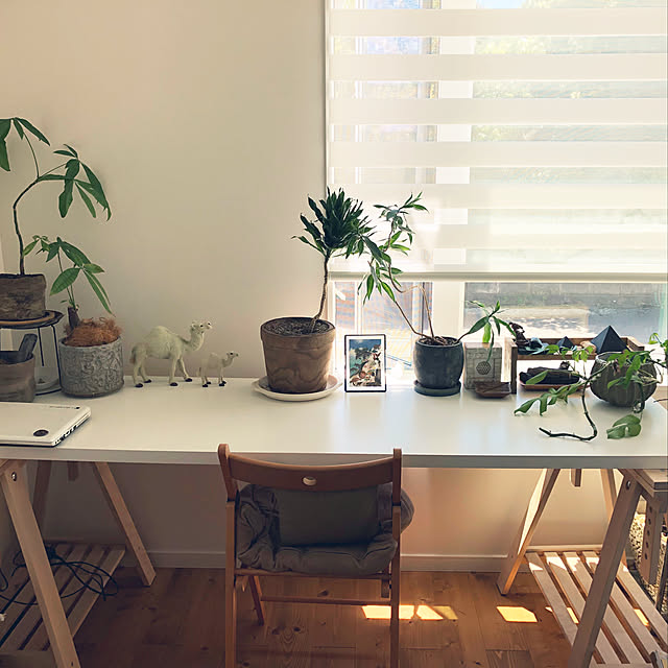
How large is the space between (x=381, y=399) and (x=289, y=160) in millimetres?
687

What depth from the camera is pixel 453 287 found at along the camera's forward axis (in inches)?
82.0

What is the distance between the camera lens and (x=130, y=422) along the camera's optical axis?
174cm

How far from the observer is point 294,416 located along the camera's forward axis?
5.82 ft

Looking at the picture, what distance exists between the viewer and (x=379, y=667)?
1.88 m

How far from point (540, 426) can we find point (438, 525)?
0.66 meters

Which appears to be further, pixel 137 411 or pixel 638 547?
pixel 638 547

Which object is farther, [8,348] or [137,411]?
[8,348]

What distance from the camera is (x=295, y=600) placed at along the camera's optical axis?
1655mm

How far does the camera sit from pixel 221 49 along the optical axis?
190 cm

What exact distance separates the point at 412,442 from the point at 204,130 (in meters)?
1.00

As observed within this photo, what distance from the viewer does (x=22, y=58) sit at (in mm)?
1923

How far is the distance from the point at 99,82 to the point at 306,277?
2.46ft

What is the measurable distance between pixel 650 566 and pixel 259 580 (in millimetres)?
1125

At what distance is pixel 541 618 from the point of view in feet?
6.77

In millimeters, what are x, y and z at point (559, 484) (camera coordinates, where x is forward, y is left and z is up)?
(2199, -680, -454)

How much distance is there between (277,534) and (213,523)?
661 millimetres

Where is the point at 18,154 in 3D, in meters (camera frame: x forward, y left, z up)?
(1.99, 0.86, 0.49)

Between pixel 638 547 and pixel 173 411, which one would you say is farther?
pixel 638 547

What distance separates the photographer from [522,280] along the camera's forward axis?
79.9 inches

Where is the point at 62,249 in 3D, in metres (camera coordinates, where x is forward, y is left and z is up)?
(2.00, 0.74, 0.23)
